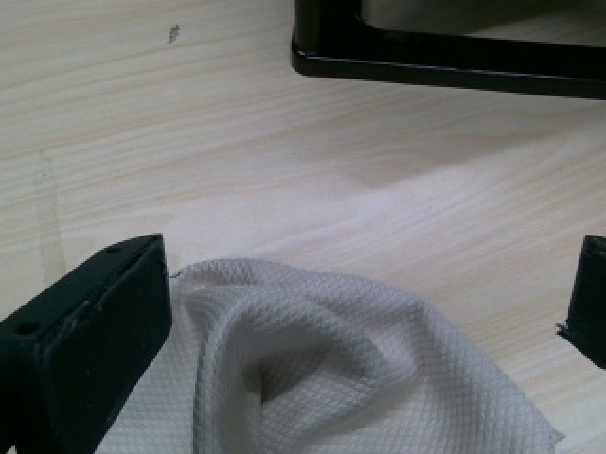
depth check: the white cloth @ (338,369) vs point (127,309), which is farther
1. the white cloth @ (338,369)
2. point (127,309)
1. the white cloth @ (338,369)
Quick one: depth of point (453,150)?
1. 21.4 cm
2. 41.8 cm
1. 21.4 cm
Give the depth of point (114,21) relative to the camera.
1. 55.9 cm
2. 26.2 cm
2. 26.2 cm
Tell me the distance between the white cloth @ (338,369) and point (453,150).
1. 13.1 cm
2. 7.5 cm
1. 13.1 cm
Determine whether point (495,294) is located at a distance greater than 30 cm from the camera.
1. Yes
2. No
2. No
